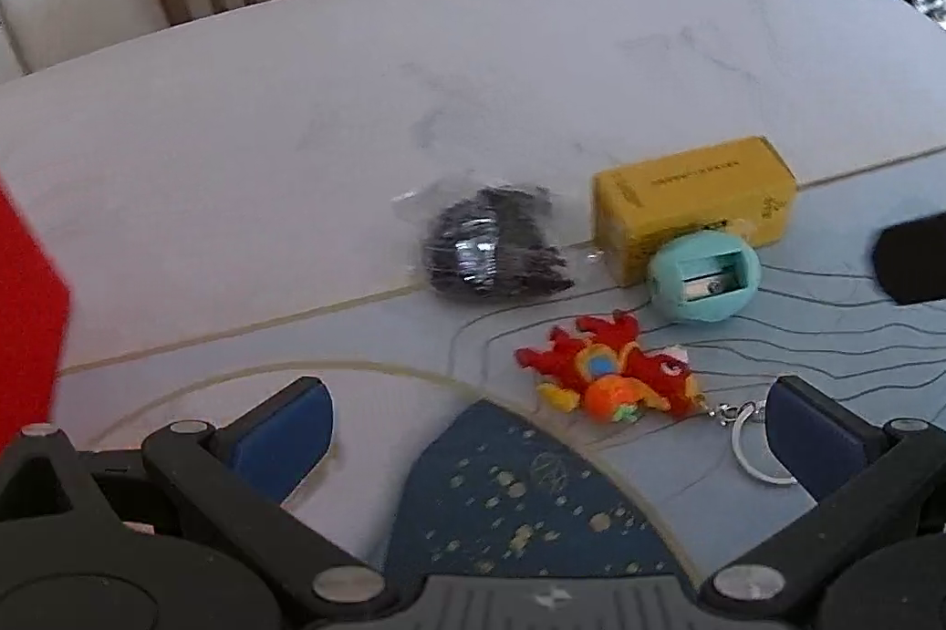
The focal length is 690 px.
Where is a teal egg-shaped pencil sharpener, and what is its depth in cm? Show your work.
Position in the image: (701, 276)
Opposite edges: (704, 231), (704, 322)
Size in the image = 322 - 231 = 91 px
Real size ≈ 3.0 cm
Distance = focal length × real size / size in the image = 690 × 3.0 / 91 = 22.7 cm
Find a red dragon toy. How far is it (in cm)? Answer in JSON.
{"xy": [600, 371], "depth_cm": 20.3}
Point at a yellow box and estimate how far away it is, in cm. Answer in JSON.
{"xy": [737, 186], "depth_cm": 23.6}
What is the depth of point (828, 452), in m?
0.10
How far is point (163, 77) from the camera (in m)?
0.38
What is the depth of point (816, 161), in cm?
29.4
